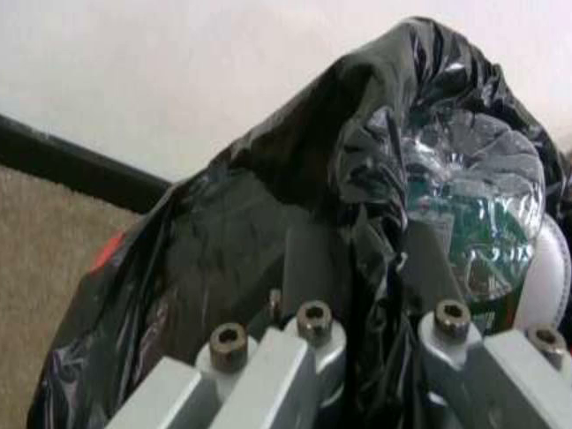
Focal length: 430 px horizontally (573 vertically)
For this image, determine the depth of the green label seen at (476, 199). (in cm)
14.1
Please tell me the depth of the spot at (454, 208) as seen from the camera. (in cm)
14.1
Tell me how far into the scene the spot at (175, 245) sits, measured from the camera. (in cm)
15.2
If you measured straight from the green label seen at (476, 199) to the spot at (118, 347) with a ruler, what would you get? (in cm)
12.2
Of the spot at (56, 260) and the spot at (193, 15), which lies nearer to the camera?
spot at (193, 15)
Given 30 cm, is the spot at (118, 347) nearer the camera than that?
Yes.
I'd like the distance from the camera to the spot at (127, 79). (in cm)
43.7
How far away does the spot at (87, 357) sit from the point where this was shot? (in cm)
13.8
